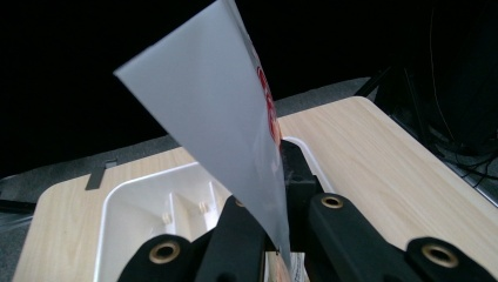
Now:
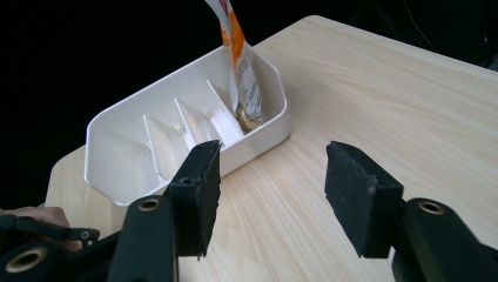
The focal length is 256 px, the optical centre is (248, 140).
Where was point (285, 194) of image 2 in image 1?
out of view
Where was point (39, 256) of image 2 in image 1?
on the gripper
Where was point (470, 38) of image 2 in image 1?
[484, 131]
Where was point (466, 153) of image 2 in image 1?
out of view
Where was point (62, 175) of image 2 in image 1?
[51, 211]
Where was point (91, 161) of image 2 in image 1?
[102, 263]
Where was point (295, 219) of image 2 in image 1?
out of view
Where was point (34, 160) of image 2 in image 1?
[14, 134]
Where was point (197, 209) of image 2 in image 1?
on the gripper
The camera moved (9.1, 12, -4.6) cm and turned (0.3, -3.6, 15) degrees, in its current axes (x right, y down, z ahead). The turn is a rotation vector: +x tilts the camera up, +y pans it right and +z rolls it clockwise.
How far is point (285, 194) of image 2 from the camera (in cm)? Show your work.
Match in image 1: out of view, so can't triangulate
Depth ≈ 27.8 cm
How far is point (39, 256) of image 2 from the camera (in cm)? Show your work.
Match in image 1: it moves with the camera, so can't triangulate
Depth ≈ 5.3 cm
